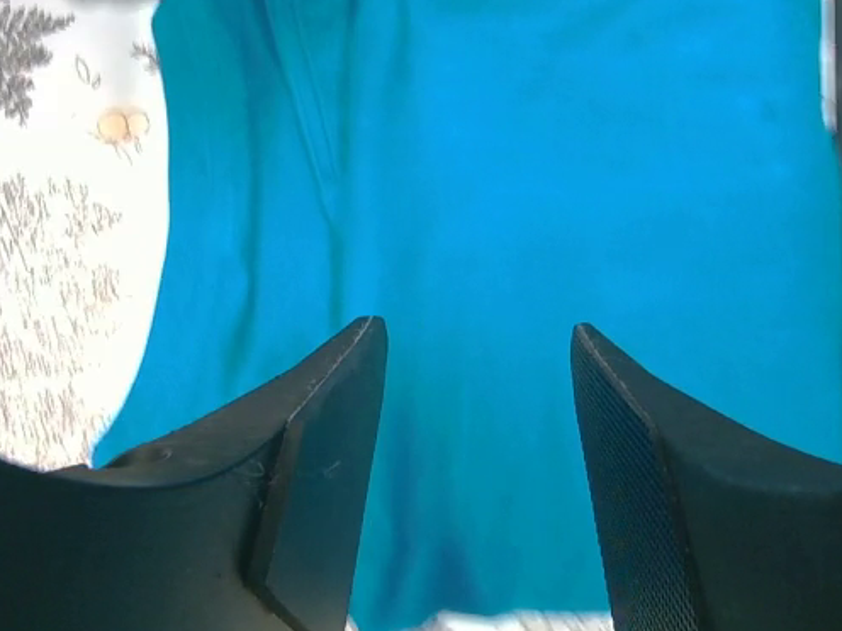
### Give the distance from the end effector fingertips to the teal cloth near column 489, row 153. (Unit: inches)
roughly 3.3 inches

